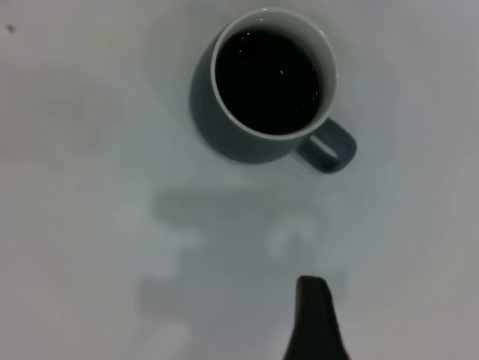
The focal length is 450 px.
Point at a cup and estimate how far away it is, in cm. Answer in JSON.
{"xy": [235, 140], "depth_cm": 31.2}
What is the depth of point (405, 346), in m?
0.388
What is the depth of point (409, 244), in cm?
39.8
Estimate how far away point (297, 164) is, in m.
0.381
